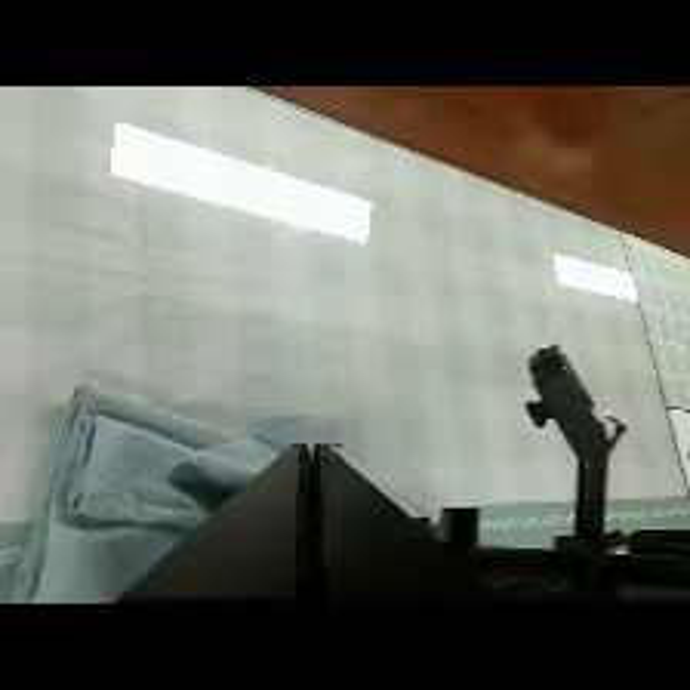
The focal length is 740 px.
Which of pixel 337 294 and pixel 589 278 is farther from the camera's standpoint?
pixel 589 278

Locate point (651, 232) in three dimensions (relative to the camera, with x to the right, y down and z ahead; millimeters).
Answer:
(462, -175, 1036)

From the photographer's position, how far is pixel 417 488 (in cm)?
61.2

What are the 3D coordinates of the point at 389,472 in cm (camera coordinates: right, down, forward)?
(5.5, 9.4, 59.9)

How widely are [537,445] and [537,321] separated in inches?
5.63

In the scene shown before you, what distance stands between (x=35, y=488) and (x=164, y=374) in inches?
4.51

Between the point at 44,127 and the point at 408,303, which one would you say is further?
the point at 408,303

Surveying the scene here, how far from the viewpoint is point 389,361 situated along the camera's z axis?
63.8 cm

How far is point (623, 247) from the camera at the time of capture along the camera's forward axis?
0.977 metres

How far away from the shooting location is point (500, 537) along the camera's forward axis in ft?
2.150

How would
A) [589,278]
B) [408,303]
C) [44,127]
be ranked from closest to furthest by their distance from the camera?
[44,127] < [408,303] < [589,278]

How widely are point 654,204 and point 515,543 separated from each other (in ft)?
1.799

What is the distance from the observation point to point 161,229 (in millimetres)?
537

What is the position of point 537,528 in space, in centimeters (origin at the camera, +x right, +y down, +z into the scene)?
(20.1, 16.0, 69.0)

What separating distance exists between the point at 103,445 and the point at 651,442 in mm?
661

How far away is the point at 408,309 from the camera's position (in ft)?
2.212

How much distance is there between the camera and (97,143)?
0.525 m

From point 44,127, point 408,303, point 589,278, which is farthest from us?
point 589,278

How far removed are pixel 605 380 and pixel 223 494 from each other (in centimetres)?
52.4

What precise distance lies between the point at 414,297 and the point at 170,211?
24.6cm

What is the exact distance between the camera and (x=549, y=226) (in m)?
0.878

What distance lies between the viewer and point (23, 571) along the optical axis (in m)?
0.409

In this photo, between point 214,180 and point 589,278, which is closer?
point 214,180
